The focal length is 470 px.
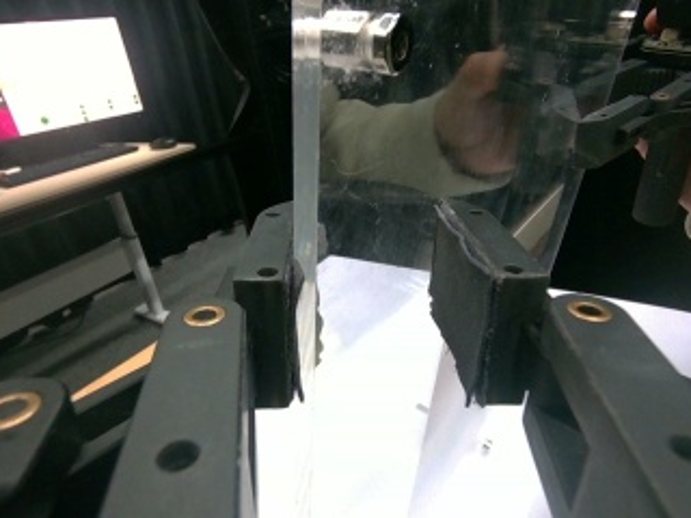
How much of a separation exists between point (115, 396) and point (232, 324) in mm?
20

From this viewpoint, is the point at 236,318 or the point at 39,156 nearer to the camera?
the point at 236,318

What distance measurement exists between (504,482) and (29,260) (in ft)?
6.308

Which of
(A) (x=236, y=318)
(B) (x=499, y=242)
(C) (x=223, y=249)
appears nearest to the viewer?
(A) (x=236, y=318)

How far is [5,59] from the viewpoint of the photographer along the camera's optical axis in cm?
146.4

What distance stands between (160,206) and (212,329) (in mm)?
2543

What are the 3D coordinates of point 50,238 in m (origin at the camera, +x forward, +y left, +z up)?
(1.790, 1.139, 0.079)

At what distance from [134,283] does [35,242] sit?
25.39 inches

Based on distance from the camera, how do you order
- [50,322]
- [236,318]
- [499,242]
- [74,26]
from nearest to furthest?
[236,318] → [499,242] → [74,26] → [50,322]

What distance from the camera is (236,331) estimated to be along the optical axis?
73 mm

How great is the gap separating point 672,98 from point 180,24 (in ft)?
8.257

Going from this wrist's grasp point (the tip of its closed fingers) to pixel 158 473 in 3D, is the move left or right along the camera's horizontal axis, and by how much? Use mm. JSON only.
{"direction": "left", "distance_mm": 23}

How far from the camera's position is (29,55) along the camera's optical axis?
151.0cm

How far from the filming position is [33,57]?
59.76 inches

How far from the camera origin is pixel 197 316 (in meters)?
0.078

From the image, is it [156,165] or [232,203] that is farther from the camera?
[232,203]

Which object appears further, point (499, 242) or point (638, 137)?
point (638, 137)

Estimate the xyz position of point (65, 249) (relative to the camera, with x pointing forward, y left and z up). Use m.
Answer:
(1.837, 1.107, 0.038)

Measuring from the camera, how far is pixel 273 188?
1.645 metres

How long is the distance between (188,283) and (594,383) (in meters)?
2.368

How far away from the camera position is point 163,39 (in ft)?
7.311

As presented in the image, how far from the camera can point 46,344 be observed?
1.951 meters

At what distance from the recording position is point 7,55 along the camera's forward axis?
57.67 inches

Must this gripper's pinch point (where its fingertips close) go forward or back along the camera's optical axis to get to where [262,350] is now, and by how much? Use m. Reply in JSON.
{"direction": "back", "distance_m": 0.023}

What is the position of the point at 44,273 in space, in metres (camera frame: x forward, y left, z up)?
(1.683, 1.094, -0.051)

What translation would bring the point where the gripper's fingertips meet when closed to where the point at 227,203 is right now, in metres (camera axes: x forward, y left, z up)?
(2.668, 0.702, 0.322)

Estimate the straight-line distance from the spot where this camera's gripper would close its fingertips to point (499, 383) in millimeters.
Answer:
42
